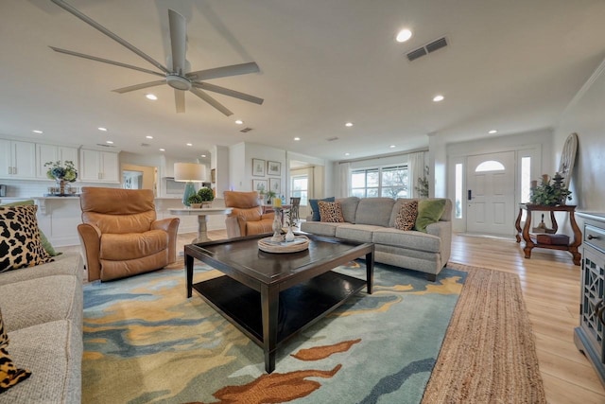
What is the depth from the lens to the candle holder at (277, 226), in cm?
191.2
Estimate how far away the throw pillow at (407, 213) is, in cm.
279.9
